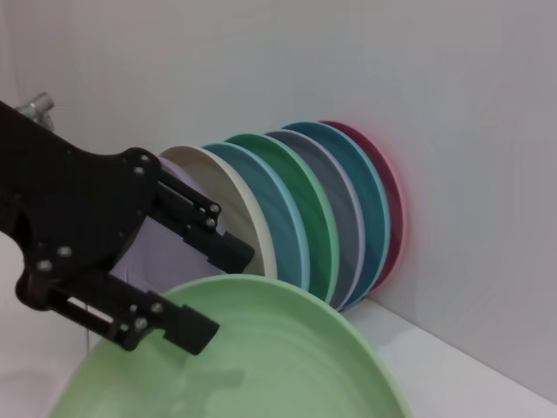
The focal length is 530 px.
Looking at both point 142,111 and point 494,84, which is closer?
point 494,84

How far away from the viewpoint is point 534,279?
43.1 centimetres

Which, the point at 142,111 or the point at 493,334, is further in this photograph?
the point at 142,111

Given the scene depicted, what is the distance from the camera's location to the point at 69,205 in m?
0.23

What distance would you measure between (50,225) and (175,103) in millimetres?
546

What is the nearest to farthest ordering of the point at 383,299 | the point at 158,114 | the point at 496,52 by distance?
the point at 496,52 → the point at 383,299 → the point at 158,114

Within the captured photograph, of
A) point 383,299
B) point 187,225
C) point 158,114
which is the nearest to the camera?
point 187,225

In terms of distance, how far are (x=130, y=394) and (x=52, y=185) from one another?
0.14m

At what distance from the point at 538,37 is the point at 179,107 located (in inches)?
19.09

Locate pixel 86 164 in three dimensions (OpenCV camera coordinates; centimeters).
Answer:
(-8.9, -2.1, 24.0)

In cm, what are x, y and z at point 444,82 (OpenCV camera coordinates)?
(13.6, -10.9, 45.1)

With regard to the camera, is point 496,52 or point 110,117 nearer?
point 496,52

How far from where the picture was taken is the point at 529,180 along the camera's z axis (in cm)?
41.8

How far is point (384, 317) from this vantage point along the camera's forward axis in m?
0.55

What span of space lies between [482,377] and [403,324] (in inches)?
3.64

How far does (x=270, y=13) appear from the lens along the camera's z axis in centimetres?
57.9

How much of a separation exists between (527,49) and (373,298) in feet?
0.95

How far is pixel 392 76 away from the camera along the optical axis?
486 millimetres

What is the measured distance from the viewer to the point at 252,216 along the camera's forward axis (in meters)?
0.39

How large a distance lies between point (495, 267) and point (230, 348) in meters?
0.26

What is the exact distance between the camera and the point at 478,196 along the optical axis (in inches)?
17.75

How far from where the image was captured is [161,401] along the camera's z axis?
312 millimetres

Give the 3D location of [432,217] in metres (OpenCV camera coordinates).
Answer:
(0.137, 0.006, 0.486)
